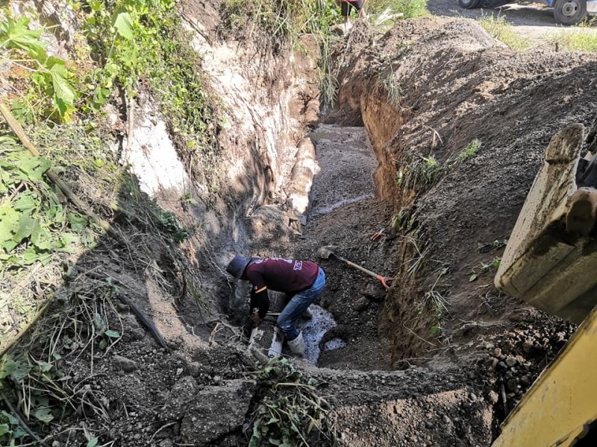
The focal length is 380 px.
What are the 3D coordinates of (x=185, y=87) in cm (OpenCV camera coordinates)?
(-129, -156, 434)

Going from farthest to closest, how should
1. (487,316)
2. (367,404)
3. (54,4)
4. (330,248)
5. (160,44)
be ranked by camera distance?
(330,248)
(160,44)
(54,4)
(487,316)
(367,404)

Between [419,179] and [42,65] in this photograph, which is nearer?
[42,65]

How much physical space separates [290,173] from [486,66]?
3.41 meters

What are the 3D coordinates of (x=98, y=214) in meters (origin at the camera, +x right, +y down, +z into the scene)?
(-1.51, -0.06, 2.85)

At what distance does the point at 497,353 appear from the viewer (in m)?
2.16

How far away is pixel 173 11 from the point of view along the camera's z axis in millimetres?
4469

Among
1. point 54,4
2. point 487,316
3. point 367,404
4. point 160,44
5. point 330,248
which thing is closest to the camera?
point 367,404

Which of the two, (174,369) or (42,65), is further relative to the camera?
(42,65)

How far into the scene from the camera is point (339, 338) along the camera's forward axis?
13.8ft

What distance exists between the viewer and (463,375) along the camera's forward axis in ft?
7.13

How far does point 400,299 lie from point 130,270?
250 centimetres

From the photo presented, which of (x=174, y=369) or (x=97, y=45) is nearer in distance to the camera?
(x=174, y=369)

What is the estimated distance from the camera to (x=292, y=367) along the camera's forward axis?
216 cm

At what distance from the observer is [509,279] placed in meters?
1.76

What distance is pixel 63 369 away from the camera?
2070 mm

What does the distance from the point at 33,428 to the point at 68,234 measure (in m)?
1.19

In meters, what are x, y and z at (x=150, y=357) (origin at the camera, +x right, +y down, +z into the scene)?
(-0.87, 0.79, 2.24)

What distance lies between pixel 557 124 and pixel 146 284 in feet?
12.8

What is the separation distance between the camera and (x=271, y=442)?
1896 mm

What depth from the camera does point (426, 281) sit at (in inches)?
132

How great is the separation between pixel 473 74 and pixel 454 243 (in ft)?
10.5

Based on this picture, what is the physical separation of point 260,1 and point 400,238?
402 cm
